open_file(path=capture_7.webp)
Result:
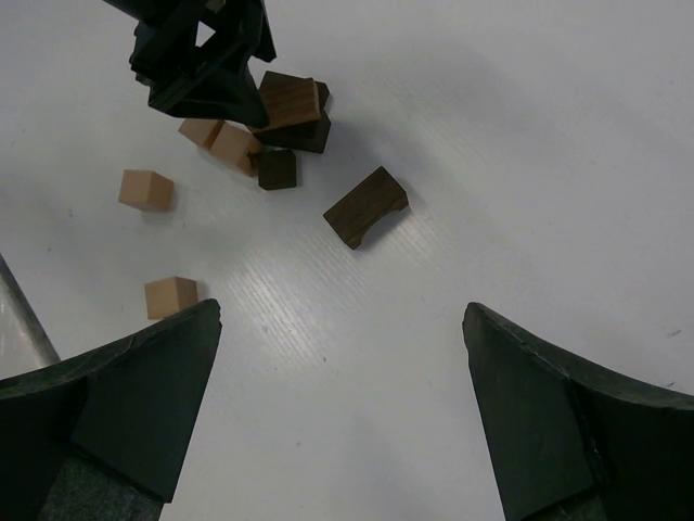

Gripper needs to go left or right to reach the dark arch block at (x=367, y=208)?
right
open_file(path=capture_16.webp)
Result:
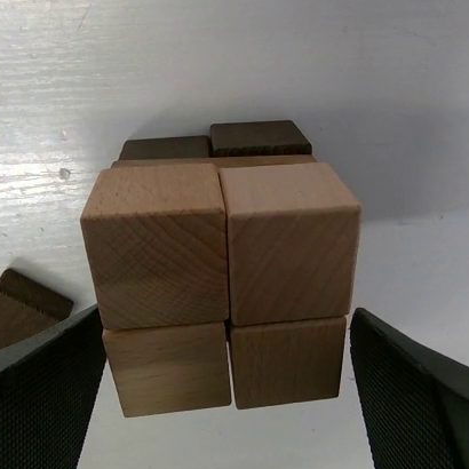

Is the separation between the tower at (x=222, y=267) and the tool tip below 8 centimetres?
yes
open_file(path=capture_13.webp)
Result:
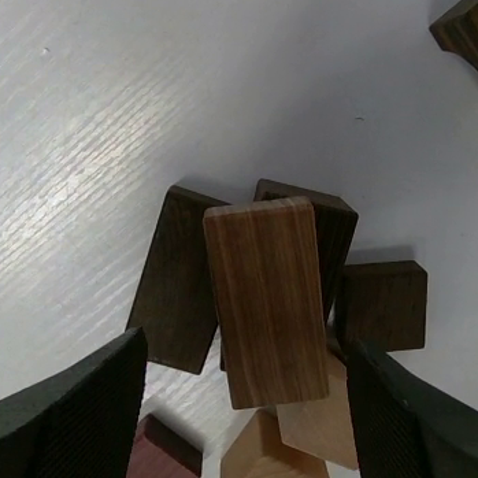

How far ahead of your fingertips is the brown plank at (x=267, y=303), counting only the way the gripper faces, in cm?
0.9
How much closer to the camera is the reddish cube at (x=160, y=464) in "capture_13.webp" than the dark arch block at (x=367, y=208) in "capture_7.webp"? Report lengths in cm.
11.9
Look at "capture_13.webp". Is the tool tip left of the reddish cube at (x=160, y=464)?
no
